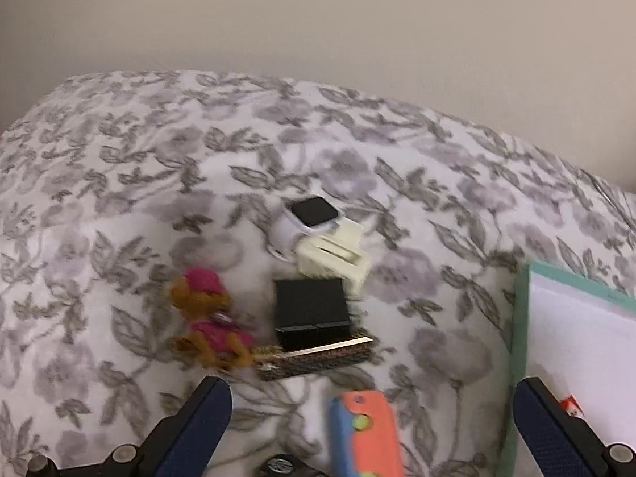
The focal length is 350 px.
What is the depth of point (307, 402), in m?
0.224
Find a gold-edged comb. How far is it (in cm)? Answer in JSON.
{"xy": [318, 359], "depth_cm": 22.5}
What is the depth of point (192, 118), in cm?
37.5
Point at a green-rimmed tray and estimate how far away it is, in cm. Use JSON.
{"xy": [516, 364], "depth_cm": 24.3}
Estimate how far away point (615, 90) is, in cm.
34.9
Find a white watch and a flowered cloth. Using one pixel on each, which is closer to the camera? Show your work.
White watch: at (309, 216), depth ≈ 25.2 cm
Flowered cloth: at (87, 210), depth ≈ 27.8 cm
Depths: 25.2 < 27.8
Closer to the camera: white watch
